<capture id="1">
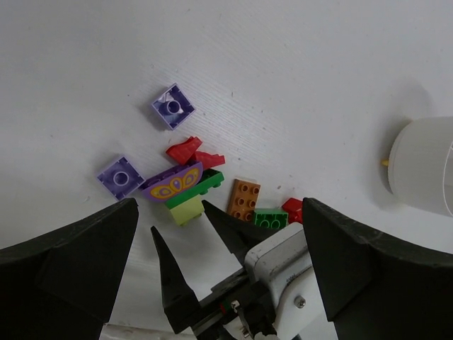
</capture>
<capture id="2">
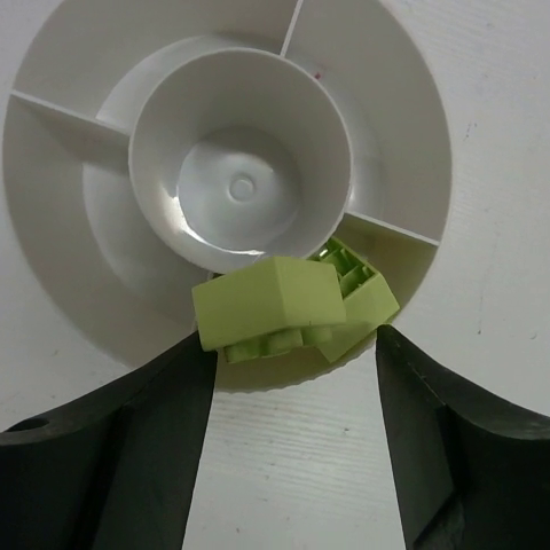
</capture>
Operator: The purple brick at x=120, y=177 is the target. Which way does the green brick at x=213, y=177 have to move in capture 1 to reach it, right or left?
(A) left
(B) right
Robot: A
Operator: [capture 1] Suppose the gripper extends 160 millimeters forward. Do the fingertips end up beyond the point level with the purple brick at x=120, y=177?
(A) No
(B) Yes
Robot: B
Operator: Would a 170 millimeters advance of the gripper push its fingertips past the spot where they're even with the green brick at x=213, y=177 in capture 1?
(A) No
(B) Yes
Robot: B
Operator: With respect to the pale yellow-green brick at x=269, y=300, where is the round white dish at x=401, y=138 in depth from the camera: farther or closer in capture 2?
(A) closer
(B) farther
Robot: B
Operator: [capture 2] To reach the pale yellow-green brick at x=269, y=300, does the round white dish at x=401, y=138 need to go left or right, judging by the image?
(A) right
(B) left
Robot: B
